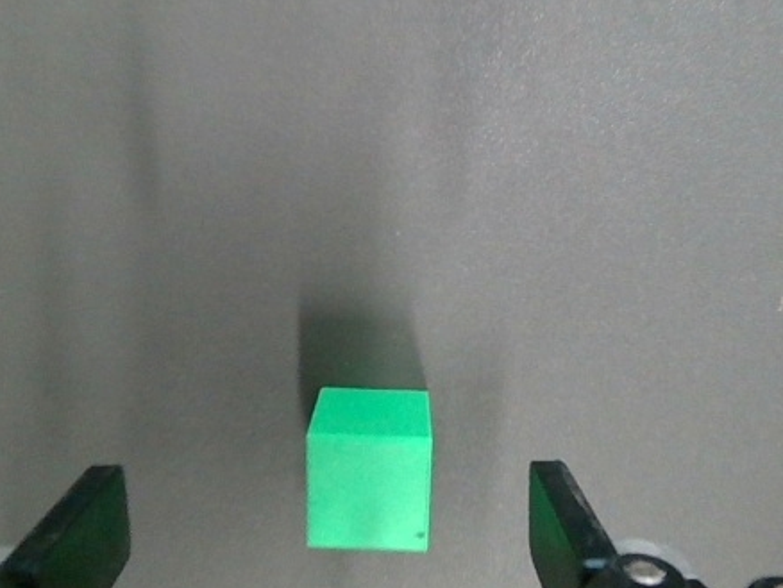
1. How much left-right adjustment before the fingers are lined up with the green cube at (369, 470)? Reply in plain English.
The left/right gap between the gripper fingers and the green cube at (369, 470) measures 9 mm right.
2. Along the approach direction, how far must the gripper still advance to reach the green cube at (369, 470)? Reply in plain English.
Only counting the approach direction, the green cube at (369, 470) is forward of the fingertip plane by 30 mm.
